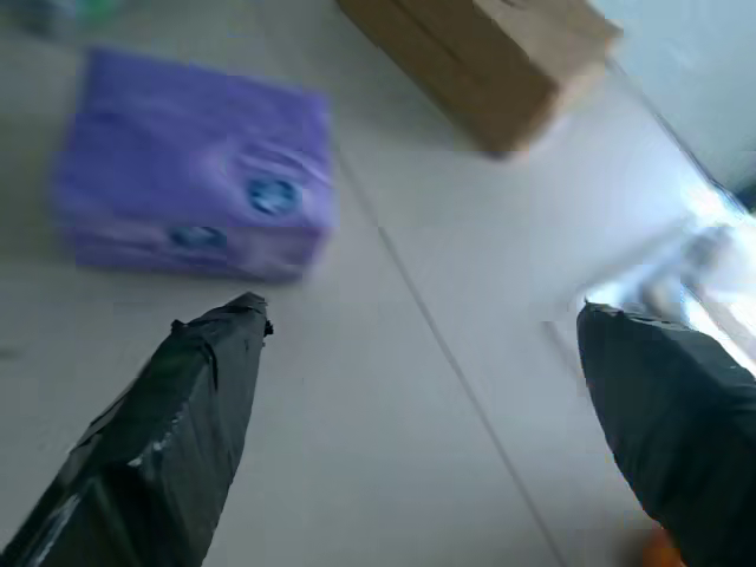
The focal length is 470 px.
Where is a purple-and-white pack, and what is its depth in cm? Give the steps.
Pixel: (195, 170)
Edges: (64, 150), (334, 202)
Size in the image = √((334 - 64)² + (202 - 150)²) = 275 px
Real size ≈ 12.4 cm
Depth = focal length · real size / size in the image = 470 · 12.4 / 275 = 21.2 cm
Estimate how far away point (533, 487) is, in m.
0.282
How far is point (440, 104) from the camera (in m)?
0.408
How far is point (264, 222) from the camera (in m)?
0.223
